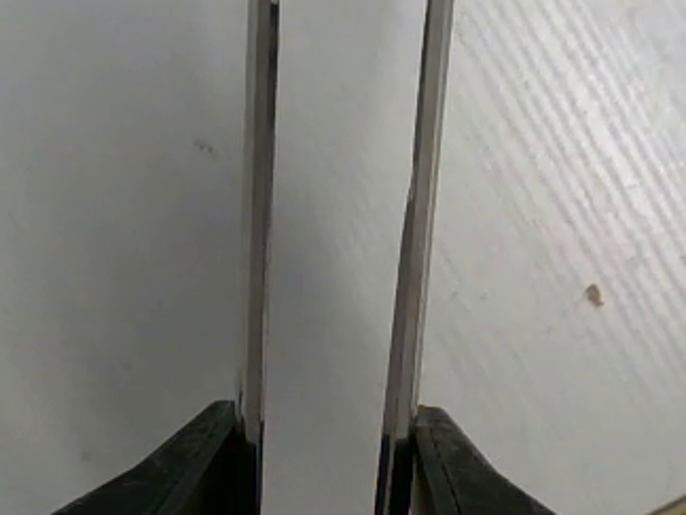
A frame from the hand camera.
Question: i need the depth for the point at <581, 54>
Answer: 23.1 cm

Question: Please determine whether the point at <477, 422> is closer to the camera than the point at <187, 433>. Reply YES or NO.
Answer: NO

Question: How far into the scene is the point at <73, 263>, counting from the camera?
Answer: 25.1 cm

Question: What is the depth value of the point at <83, 185>?
Answer: 24.7 cm

Question: How far does the point at <58, 162> lie from the point of view of this shot?
Answer: 24.7 cm

Question: Depth estimate for the point at <367, 41>, please.
Answer: 23.5 cm

